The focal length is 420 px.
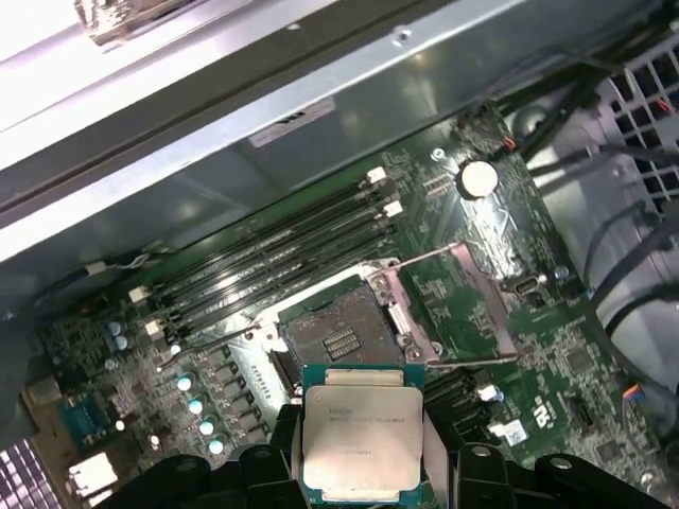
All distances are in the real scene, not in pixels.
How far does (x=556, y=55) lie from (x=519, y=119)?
4.4 cm

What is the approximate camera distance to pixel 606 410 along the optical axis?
252mm

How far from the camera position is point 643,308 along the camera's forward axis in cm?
26.2

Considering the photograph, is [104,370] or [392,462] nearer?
[392,462]

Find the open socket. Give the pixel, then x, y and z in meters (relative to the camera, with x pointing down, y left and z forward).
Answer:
[334, 338], at (0.046, 0.002, 0.247)

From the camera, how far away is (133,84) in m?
0.27

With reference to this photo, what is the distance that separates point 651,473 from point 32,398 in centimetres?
36.2

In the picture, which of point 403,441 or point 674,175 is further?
point 674,175

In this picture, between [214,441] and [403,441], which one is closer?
[403,441]

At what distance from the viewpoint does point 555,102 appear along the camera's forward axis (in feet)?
0.86

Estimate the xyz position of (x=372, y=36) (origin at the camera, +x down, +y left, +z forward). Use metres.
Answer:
(-0.053, -0.008, 0.098)

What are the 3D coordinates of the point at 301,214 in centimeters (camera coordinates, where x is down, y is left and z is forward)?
(-2.7, 2.1, 24.8)

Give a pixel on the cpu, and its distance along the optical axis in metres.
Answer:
(362, 438), 0.152 metres

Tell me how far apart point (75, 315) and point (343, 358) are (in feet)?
0.54

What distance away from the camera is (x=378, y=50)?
0.323ft

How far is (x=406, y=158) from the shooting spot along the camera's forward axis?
249mm

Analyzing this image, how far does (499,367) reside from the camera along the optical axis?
252 mm

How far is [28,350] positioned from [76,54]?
7.52 inches

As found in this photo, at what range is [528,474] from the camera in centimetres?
10.8
